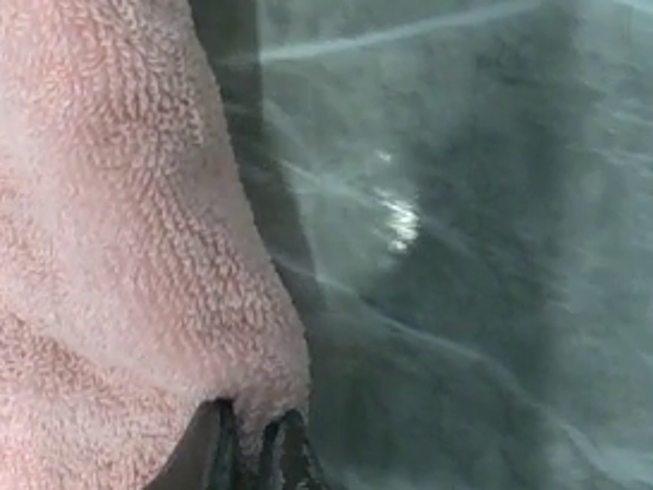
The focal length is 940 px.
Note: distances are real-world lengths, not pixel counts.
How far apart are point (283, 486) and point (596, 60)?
2.87 inches

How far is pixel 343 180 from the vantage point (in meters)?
0.145

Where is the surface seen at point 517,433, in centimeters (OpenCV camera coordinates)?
(3.0, 2.9, 14.4)

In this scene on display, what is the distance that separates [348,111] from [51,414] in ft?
0.242

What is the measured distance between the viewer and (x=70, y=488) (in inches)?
6.44

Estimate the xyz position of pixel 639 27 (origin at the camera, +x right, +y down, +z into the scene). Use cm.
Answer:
(4.2, -2.9, 13.0)

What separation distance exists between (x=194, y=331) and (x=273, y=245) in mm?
19

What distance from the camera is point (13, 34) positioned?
0.474 feet

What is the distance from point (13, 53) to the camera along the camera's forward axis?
0.477ft

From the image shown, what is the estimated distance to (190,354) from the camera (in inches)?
5.79

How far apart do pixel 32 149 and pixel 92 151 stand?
1.2 cm

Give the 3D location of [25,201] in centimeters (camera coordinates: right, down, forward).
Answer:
(-5.0, -0.7, 15.4)

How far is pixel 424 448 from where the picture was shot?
0.149m

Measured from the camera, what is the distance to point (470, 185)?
140mm

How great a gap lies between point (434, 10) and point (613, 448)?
70 millimetres

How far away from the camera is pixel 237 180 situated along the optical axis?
0.147 meters

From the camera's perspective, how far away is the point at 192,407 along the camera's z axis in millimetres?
151

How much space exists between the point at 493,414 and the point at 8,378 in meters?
0.084

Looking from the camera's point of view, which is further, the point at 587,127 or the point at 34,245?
the point at 34,245
